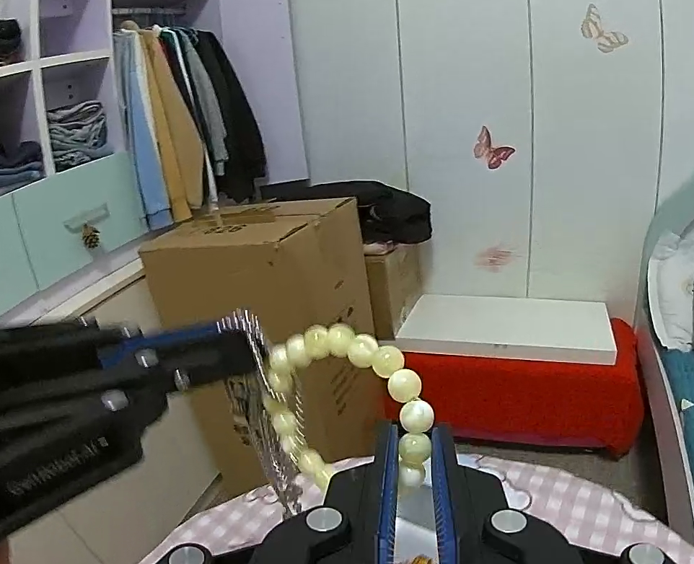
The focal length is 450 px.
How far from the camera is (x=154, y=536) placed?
1.00 m

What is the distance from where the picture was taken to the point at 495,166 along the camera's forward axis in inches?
49.79

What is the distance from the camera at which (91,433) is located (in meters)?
0.09

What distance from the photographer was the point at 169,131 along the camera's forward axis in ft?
3.55

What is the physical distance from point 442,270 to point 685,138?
90.4 cm

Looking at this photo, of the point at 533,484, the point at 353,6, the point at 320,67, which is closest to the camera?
the point at 533,484

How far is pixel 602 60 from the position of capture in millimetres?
1002

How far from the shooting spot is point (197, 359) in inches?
5.52

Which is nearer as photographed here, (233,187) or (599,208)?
(599,208)

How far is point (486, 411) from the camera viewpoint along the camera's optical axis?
1.18 m

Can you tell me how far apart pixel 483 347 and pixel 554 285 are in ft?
1.23

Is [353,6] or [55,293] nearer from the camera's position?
[55,293]

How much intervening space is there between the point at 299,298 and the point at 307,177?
2.427 feet

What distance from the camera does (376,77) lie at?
130.0 cm

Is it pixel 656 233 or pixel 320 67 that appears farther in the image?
pixel 320 67

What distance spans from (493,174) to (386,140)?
0.35 meters

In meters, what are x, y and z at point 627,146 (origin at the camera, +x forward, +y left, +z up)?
(1.067, -0.788, 0.415)

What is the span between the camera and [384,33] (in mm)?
1232

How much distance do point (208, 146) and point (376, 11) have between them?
652mm

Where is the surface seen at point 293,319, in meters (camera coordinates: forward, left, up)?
(0.855, 0.104, -0.070)

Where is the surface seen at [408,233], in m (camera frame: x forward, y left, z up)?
(1.245, -0.171, 0.138)

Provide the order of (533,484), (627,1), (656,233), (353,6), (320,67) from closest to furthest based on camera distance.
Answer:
(533,484)
(627,1)
(656,233)
(353,6)
(320,67)

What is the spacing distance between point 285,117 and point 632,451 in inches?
60.49
